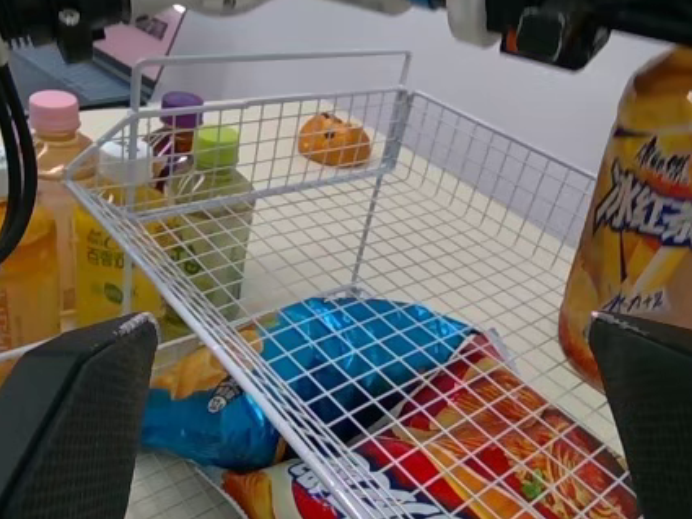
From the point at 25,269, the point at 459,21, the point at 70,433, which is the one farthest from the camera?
the point at 25,269

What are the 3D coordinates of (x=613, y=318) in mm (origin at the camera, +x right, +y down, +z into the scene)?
(42, 9, 101)

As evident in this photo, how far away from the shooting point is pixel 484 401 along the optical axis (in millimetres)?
352

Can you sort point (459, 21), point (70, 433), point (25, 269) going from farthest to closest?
point (25, 269) → point (459, 21) → point (70, 433)

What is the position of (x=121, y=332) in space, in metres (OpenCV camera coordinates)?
(-0.032, 0.010, 0.088)

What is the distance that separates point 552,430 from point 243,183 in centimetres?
24.5

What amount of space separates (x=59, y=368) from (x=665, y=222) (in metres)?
0.176

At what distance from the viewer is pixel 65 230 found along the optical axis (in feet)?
1.232

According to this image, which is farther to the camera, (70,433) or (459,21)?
(459,21)

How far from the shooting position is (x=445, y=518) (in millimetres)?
288

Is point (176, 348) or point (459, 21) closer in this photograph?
point (459, 21)

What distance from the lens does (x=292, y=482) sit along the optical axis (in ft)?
0.976

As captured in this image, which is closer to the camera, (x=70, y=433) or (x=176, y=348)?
(x=70, y=433)

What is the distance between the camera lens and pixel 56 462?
0.205 ft

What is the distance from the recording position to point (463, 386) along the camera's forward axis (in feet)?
1.175

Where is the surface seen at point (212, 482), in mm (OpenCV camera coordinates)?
(-73, 121, 337)

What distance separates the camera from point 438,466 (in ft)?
1.019

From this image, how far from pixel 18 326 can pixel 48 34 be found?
8.09 inches

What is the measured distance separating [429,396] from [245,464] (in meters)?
0.107

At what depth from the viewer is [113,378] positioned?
0.078 metres

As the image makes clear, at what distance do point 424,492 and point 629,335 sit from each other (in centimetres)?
22.4

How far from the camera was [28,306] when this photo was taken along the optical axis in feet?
1.158
